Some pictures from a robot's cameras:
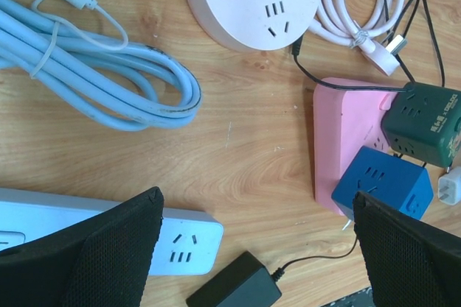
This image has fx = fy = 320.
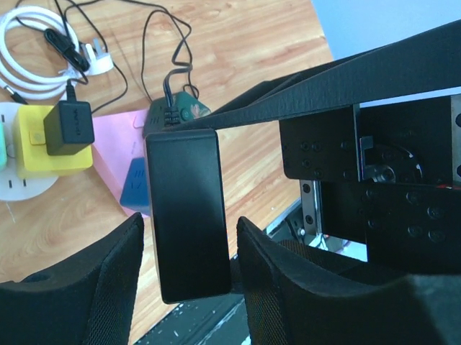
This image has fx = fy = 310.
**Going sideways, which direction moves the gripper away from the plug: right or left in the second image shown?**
right

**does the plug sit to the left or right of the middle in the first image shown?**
right

